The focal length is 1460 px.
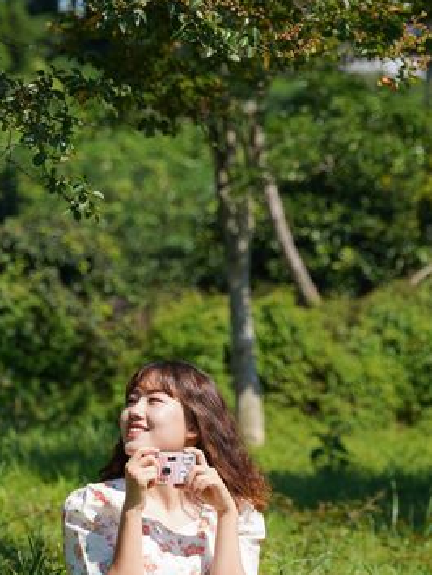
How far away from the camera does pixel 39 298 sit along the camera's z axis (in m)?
14.3

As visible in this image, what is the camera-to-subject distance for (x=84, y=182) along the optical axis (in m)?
4.66

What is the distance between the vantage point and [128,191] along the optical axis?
1600 centimetres

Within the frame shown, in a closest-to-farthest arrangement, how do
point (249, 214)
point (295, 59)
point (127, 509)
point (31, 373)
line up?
1. point (127, 509)
2. point (295, 59)
3. point (249, 214)
4. point (31, 373)

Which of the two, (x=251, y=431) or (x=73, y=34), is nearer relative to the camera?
(x=73, y=34)

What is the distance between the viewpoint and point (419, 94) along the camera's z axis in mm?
19234

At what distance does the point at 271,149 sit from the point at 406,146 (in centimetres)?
120

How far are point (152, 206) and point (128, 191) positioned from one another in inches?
13.2

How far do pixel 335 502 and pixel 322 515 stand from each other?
1.58 feet

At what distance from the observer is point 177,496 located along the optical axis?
403 cm

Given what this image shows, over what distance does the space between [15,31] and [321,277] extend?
45.1 ft

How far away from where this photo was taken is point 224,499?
386cm

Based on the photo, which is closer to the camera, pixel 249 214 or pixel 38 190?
pixel 249 214

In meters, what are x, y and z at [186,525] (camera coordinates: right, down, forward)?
(-0.08, 0.64, 3.99)

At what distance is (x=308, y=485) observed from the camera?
9.67 meters

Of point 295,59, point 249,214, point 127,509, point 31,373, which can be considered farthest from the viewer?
point 31,373

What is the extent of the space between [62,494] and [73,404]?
560 centimetres

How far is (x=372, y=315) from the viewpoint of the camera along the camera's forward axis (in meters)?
14.8

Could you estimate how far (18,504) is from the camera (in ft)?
25.6

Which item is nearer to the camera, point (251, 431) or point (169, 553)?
point (169, 553)

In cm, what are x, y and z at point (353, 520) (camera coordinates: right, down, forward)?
(74, 125, 800)

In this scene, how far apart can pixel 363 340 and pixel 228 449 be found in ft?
34.6

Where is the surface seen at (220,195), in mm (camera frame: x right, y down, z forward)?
(37, -711, 11222)
